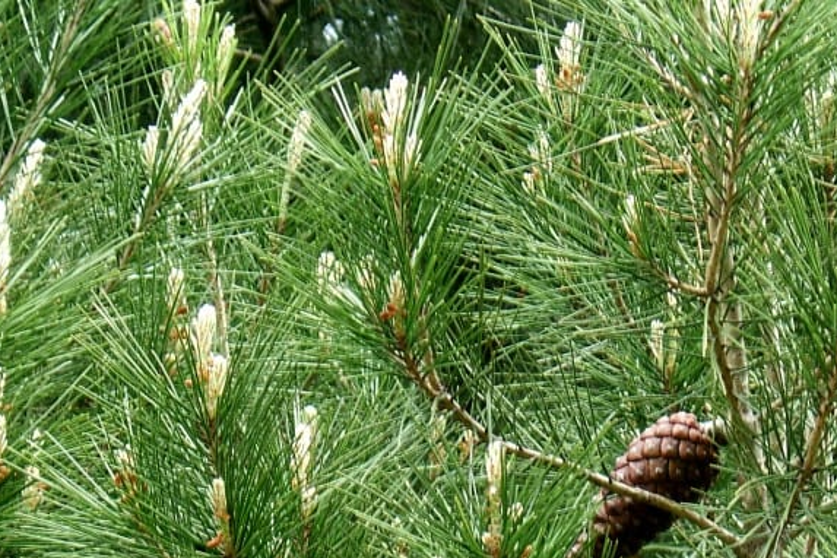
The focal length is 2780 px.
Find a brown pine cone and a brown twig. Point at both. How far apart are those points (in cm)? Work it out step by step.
Brown pine cone: at (647, 471), depth: about 130.1 cm
Brown twig: at (525, 452), depth: about 129.5 cm
Difference in the image plane: about 5.8 cm
Depth difference = 130.1 - 129.5 = 0.6 cm
Distance = sqrt(difference in the image plane^2 + depth difference^2) = sqrt(5.8^2 + 0.6^2) = 5.8 cm
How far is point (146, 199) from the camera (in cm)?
141.0
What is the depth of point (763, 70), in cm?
117.4
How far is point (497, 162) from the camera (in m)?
1.344
